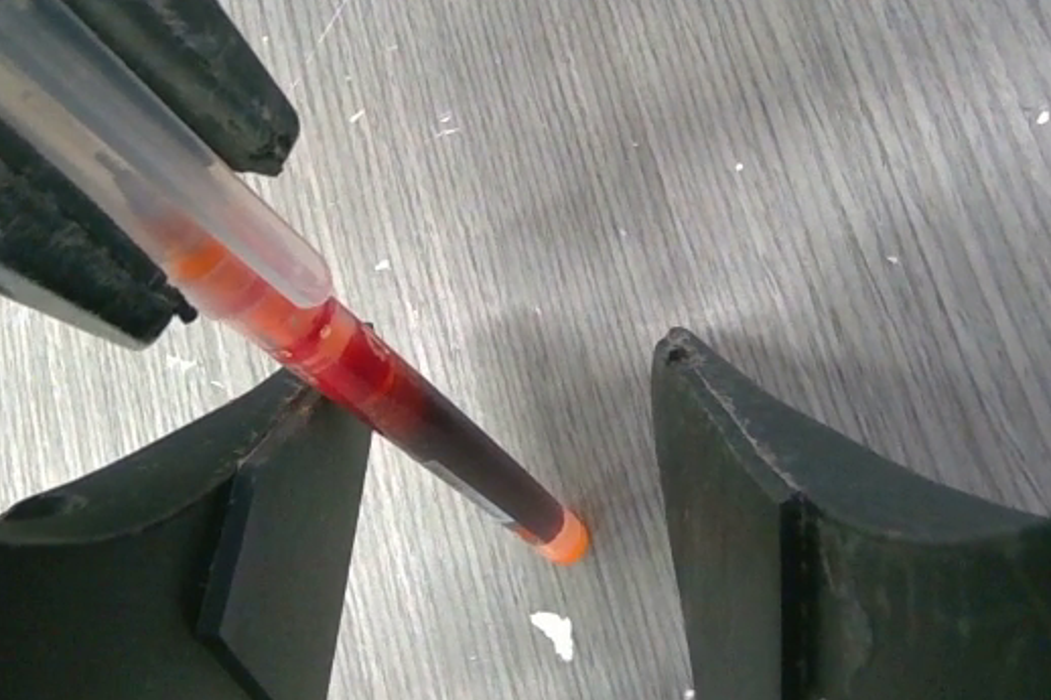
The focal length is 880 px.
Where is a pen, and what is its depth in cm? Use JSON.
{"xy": [1, 31], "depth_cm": 6.3}
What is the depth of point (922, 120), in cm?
16.0
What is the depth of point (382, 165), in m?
0.195
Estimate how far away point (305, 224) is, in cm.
20.0
